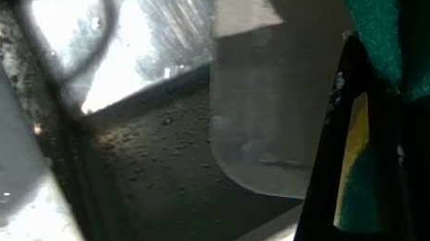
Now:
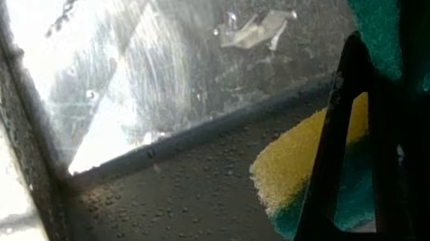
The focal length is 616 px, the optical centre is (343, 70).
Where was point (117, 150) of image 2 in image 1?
[134, 87]
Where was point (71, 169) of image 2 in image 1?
[85, 108]
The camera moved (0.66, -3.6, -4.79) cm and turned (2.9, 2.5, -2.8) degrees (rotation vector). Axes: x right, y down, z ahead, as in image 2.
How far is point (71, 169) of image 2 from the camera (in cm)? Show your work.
Match in image 1: (85, 108)
Lens distortion: small
With the camera's turn undone = (85, 108) rotated by (-2.9, -2.5, 2.8) degrees = (49, 127)
Parallax in y = 127 - 169 = -42 px
Pixels from centre = 127 - 70 = 57 px
Depth = (focal length × move down - pixels from centre × move ahead) / parallax = (616 × (-3.6) - 57 × (-4.79)) / (-42) = (-2217.6 - (-273.03)) / (-42) = -1944.57 / (-42) = 46.3 cm
